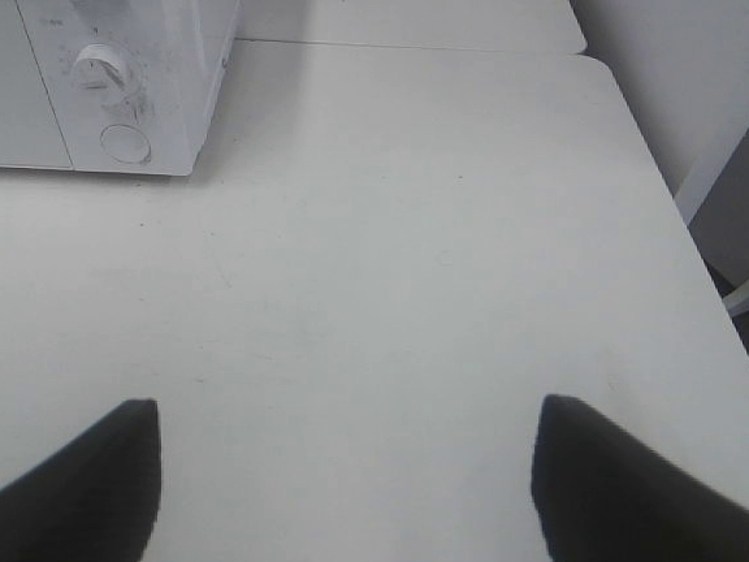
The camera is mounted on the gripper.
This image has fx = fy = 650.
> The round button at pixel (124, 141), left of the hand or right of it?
Left
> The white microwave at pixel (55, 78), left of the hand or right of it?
Left
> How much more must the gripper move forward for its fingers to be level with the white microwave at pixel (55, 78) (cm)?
37.9 cm
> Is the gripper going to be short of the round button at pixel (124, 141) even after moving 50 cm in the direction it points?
No
